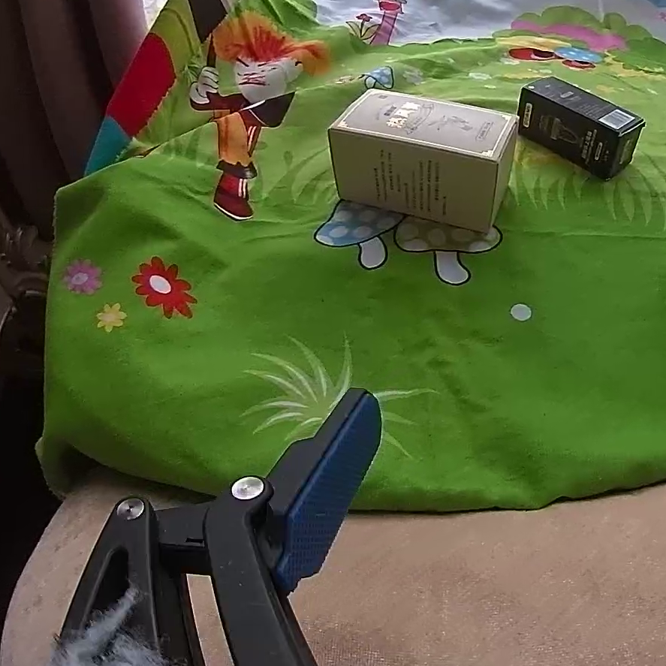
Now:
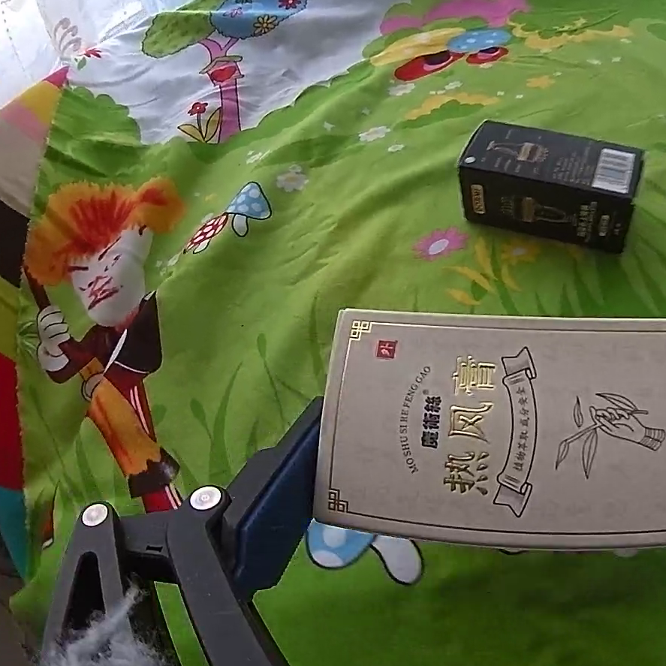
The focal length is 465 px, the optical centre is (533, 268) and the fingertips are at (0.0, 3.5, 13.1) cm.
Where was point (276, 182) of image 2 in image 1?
[403, 73]
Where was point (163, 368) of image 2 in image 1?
[278, 128]
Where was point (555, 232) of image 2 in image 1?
[568, 151]
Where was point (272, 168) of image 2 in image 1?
[403, 65]
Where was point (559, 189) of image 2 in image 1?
[577, 116]
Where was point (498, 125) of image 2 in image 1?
[558, 80]
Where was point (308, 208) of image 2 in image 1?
[417, 94]
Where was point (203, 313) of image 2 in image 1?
[322, 112]
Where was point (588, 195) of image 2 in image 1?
[593, 125]
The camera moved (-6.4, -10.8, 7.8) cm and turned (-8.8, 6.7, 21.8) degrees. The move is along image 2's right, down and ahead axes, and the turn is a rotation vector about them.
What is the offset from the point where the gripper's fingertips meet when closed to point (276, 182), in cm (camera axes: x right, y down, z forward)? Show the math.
In image 1: (403, 73)
Lens distortion: too large to triangulate
Estimated depth ≈ 24.5 cm
Right of the camera ≈ -15.4 cm
Down from the camera ≈ -5.2 cm
Offset = (right, down, depth) − fingertips = (-15.4, -5.2, 24.5) − (0.0, 3.5, 13.1) = (-15.4, -8.7, 11.4) cm
Would closing now pinch that exact spot? no
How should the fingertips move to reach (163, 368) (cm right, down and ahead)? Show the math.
In image 1: (278, 128)
Lens distortion: too large to triangulate
Estimated depth ≈ 16.9 cm
Right of the camera ≈ -18.0 cm
Down from the camera ≈ 4.8 cm
Offset = (right, down, depth) − fingertips = (-18.0, 4.8, 16.9) − (0.0, 3.5, 13.1) = (-18.0, 1.3, 3.8) cm
Would closing now pinch that exact spot? no
